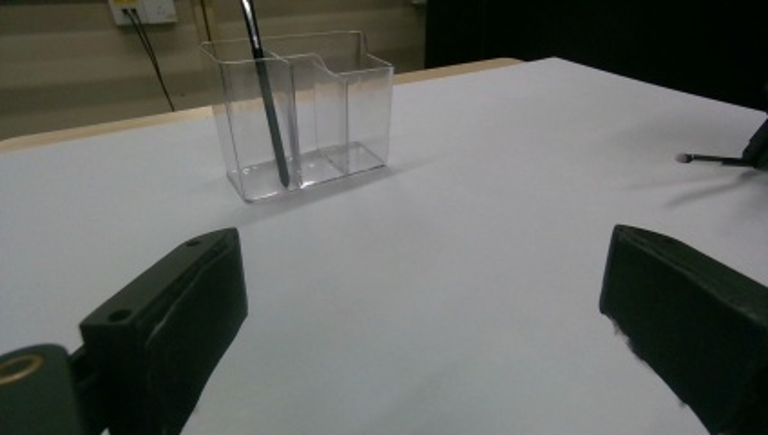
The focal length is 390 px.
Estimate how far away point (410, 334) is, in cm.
20.2
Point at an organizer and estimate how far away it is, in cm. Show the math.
Position in the image: (328, 82)
Opposite edges: (215, 124), (390, 91)
Span in pixels = √((390 - 215)² + (124 - 91)²) = 178 px
True span ≈ 13.1 cm
Depth = focal length · true span / span in pixels = 390 · 13.1 / 178 = 28.7 cm
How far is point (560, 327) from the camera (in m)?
0.21
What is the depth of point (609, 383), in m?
0.18
